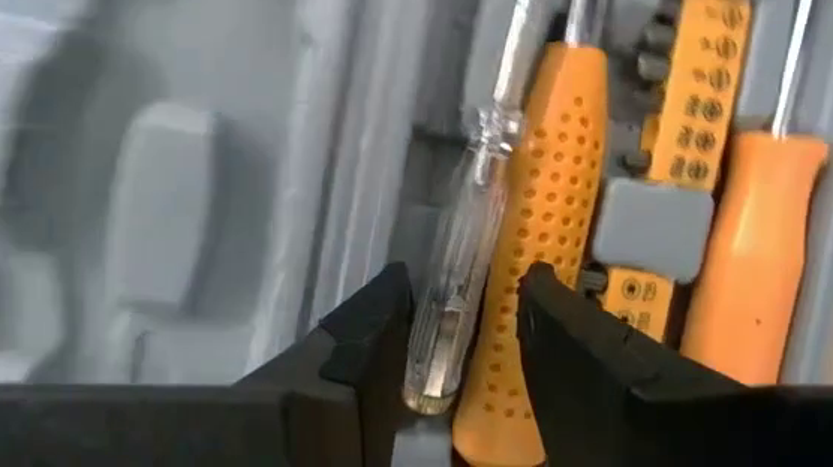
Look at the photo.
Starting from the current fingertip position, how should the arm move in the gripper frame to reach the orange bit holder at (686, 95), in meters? Right by 0.050 m, up by 0.041 m and forward by 0.015 m.
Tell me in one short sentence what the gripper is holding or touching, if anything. The gripper's fingers are around the clear-handled tool and the orange handle with dimples beside it, though it's unclear whether they are gripping yet.
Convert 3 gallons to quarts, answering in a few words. 12 quarts
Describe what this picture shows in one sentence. A dark gripper reaches into a grey moulded tool case containing a clear-handled tool, two orange-handled tools and an orange strip of bits.
